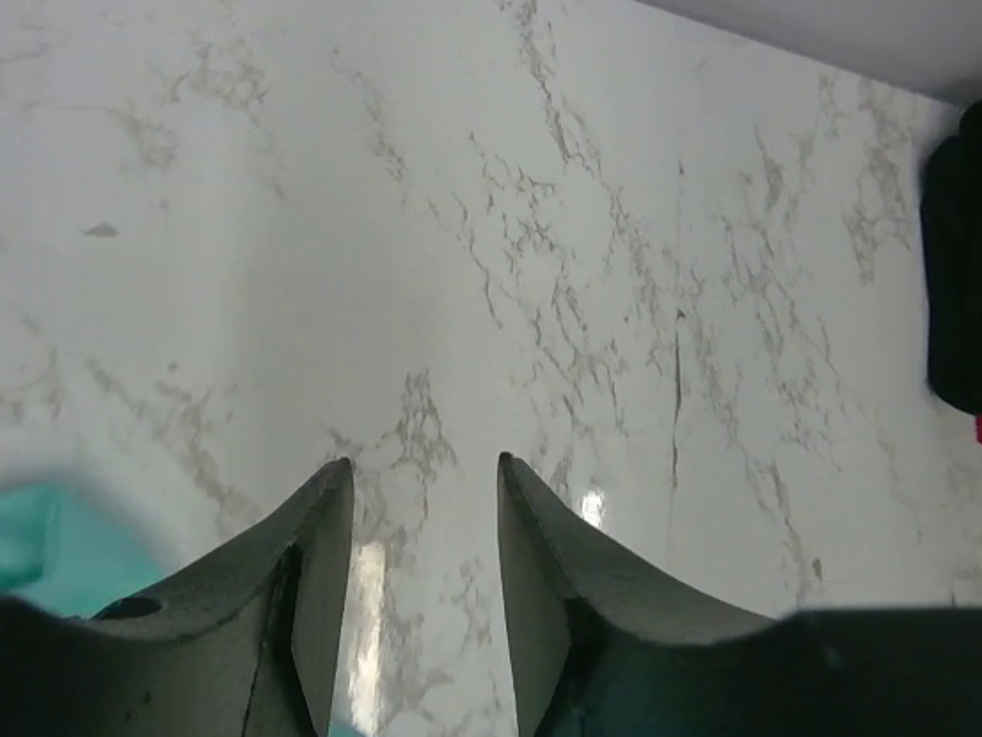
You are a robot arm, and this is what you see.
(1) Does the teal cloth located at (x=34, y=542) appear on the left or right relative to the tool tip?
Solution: Left.
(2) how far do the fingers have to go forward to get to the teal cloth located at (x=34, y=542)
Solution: 3.9 centimeters.
